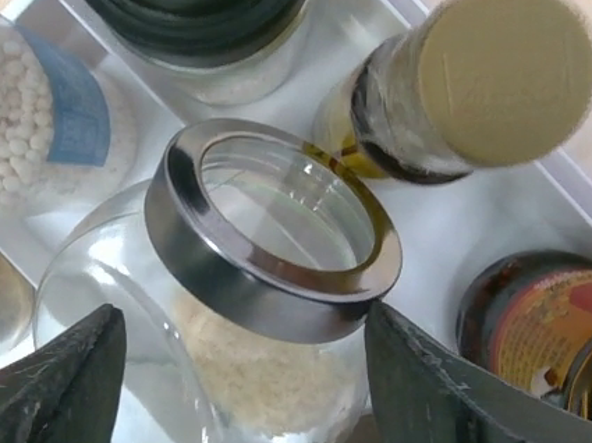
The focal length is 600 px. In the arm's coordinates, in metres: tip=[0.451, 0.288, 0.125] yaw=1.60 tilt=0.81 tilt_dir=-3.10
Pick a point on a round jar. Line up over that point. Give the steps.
Round jar: pixel (243, 376)
Where the gripper would land: (246, 316)
Offset right in the image ≈ -0.001 m
Offset up in the image ≈ -0.014 m
Image right, in the arm's axes = (cos(yaw), sin(yaw)) = (cos(1.60), sin(1.60)) = (-0.029, 1.000)
Image up, in the arm's axes = (-sin(yaw), cos(yaw)) = (-1.000, -0.029)
Move = offset right × image right + offset up × image up = -0.001 × (-0.029, 1.000) + (-0.014) × (-1.000, -0.029) = (0.014, -0.001) m
New position = tip + move = (0.451, 0.288) + (0.014, -0.001) = (0.465, 0.287) m
Distance to move = √(0.014² + (-0.001)²) = 0.014 m
Lined up before the move (within 0.02 m)? 0.014 < 0.02, so yes
